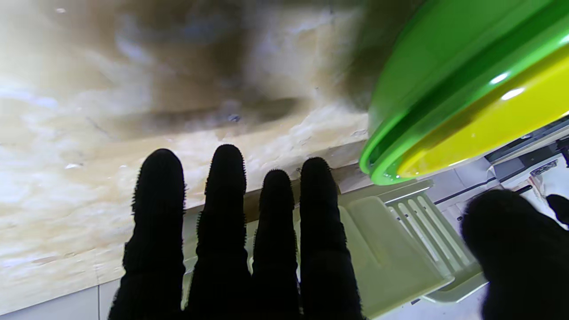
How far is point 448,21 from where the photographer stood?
8.6 centimetres

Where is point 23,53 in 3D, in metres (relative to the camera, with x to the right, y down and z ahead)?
(-0.086, -0.036, 0.081)

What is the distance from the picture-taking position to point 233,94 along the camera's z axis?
135 millimetres

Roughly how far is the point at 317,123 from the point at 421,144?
0.345 feet

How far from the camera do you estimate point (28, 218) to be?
17.7 centimetres

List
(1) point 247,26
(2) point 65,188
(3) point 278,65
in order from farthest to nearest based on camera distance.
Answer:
(2) point 65,188 → (3) point 278,65 → (1) point 247,26

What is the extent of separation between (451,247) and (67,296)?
0.709 meters

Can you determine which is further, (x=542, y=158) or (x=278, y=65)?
(x=542, y=158)

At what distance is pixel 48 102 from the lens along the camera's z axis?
0.332 ft

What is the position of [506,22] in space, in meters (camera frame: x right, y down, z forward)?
(0.064, -0.038, 0.065)

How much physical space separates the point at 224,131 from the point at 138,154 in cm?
5.6

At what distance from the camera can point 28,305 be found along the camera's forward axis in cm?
45.4

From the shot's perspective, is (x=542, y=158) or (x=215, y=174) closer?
(x=215, y=174)

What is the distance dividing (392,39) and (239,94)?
0.306ft

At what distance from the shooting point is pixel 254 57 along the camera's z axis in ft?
0.384

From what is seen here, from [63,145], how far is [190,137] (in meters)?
0.065

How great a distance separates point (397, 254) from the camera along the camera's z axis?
0.227 metres

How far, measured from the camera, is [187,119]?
0.463ft

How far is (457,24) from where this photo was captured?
82 mm

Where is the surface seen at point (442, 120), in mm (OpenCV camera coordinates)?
(57, -13, 82)

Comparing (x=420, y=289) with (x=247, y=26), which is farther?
(x=420, y=289)

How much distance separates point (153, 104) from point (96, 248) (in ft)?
0.885

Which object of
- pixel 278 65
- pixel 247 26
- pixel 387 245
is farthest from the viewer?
pixel 387 245
